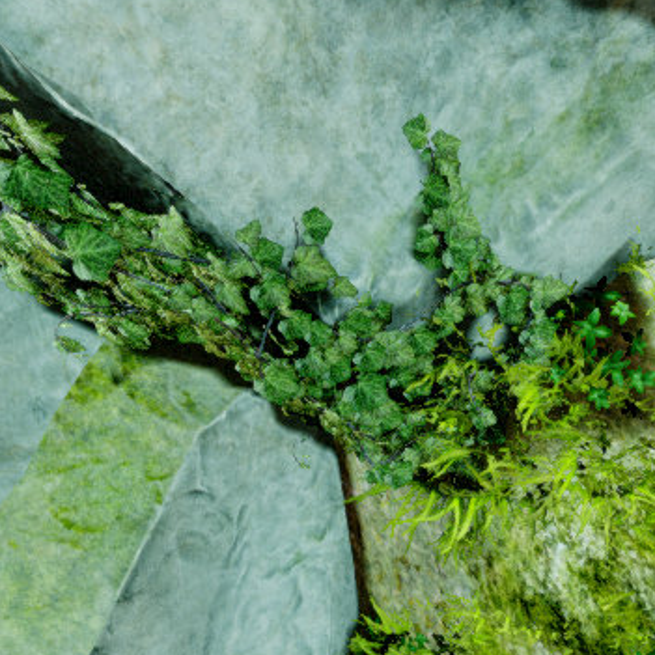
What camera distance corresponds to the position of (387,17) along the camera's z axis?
251cm

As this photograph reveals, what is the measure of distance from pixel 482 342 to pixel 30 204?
6.31ft

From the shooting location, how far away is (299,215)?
2591 mm

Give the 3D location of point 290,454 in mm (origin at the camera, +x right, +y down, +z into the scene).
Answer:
(-216, 766, 3533)

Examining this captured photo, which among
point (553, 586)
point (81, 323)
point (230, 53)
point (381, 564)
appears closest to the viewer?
point (230, 53)

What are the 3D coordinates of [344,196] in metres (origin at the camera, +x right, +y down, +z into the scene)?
(0.08, -0.57, 2.68)

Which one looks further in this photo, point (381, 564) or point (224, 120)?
point (381, 564)

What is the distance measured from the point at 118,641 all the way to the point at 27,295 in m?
1.78

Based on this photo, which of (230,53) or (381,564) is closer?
(230,53)

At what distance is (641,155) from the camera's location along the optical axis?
9.01ft

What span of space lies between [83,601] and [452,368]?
209 cm

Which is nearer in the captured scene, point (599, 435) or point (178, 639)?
point (599, 435)

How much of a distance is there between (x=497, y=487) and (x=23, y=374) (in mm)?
2443

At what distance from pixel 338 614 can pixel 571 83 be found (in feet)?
11.0

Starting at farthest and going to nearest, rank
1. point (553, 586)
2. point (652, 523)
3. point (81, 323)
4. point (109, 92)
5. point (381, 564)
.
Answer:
1. point (381, 564)
2. point (81, 323)
3. point (553, 586)
4. point (652, 523)
5. point (109, 92)

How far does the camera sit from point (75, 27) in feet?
6.75

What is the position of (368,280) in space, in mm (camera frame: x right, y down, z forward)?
(189, -200, 2685)

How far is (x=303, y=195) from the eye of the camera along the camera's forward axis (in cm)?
258

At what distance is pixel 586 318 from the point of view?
307 centimetres

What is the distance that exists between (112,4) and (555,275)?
7.20ft

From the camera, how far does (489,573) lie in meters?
3.23

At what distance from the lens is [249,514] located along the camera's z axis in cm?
344

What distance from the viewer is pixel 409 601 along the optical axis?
143 inches
